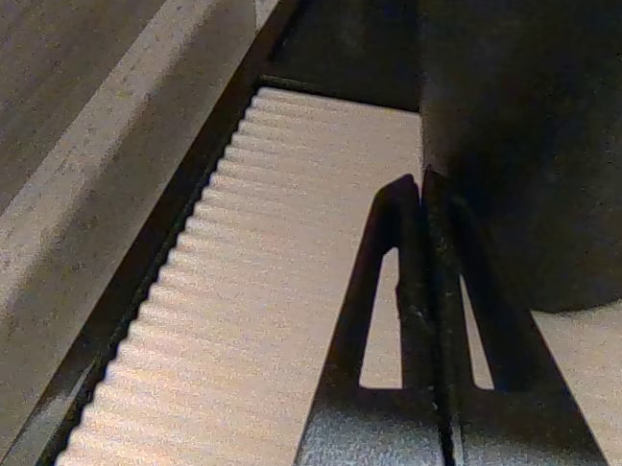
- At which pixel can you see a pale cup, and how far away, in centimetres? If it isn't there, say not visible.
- not visible
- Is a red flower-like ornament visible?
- no
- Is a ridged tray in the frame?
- yes
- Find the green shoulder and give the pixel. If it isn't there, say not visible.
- not visible
